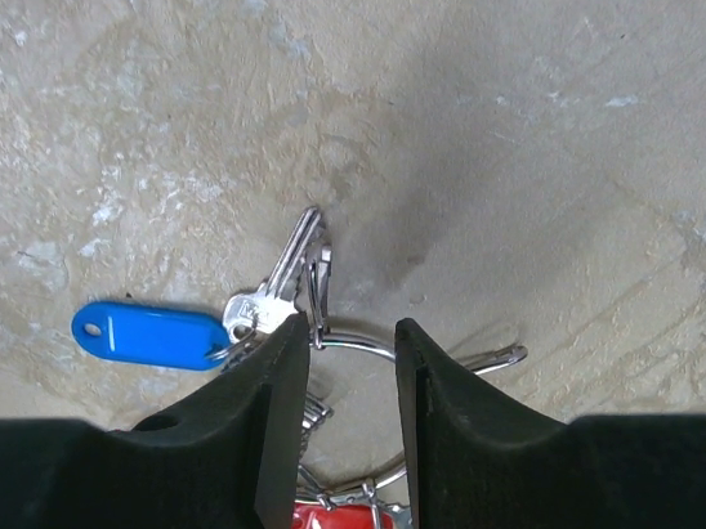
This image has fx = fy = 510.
Input: Checking: how far is the surface at <700, 394> from the keys at <273, 291>, in cm? Return JSON.
Output: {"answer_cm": 17.2}
Input: Determine whether the keys at <273, 291> is positioned at a distance of less than 30 centimeters from the camera. Return JSON.
Output: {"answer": true}
Input: Which is closer to where the photo was taken from, the surface at <312, 371> or the surface at <128, 488>? Return JSON.
Output: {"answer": "surface at <128, 488>"}
Input: How far is the surface at <454, 327> from me, looking through this camera, in cm? Return JSON.
Output: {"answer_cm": 17.0}
Input: Of the surface at <300, 66> and the surface at <700, 394>, which has the smaller depth? Return JSON.
Output: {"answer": "surface at <300, 66>"}
Input: closer one? the surface at <543, 34> / the surface at <491, 261>
Return JSON.
Output: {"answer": "surface at <543, 34>"}
